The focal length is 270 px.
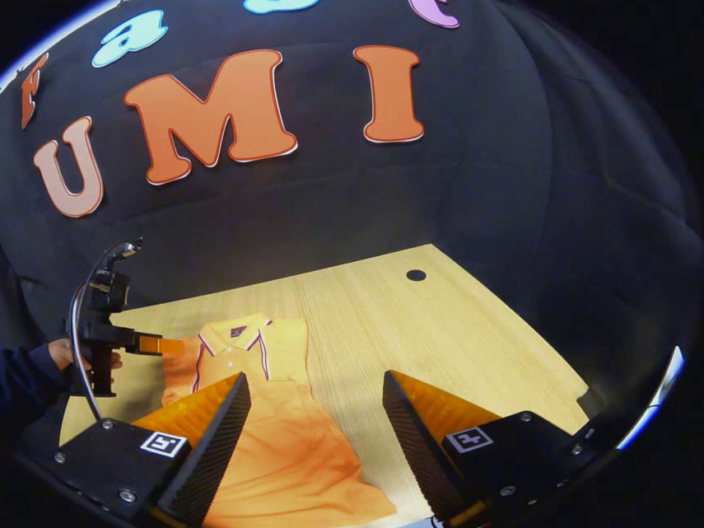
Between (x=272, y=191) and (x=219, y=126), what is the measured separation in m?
0.209

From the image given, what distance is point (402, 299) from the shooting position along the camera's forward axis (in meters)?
0.599

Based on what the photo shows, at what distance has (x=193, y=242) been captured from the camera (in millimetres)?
555

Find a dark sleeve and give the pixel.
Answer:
[2,380]

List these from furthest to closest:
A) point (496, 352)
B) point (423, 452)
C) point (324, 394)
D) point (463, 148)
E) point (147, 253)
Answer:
point (463, 148) → point (147, 253) → point (496, 352) → point (324, 394) → point (423, 452)

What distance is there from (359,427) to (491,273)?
788 millimetres

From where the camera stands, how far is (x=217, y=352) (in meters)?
0.454

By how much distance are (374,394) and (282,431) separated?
15.9 cm

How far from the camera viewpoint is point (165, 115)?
1.159 ft

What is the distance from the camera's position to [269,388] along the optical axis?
1.268 feet

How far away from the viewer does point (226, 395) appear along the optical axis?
0.107 meters

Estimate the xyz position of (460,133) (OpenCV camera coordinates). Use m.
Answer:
(0.315, -0.398, 0.602)

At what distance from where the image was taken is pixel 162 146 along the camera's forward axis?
0.392 m

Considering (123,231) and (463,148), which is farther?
(463,148)

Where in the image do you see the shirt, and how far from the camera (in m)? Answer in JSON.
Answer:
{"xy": [283, 441], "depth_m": 0.296}

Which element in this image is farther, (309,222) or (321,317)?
(309,222)

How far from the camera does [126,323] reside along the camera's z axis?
0.523 m

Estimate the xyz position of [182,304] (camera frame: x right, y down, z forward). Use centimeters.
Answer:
(-45.9, 12.7, 60.7)

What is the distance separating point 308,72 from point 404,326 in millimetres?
634
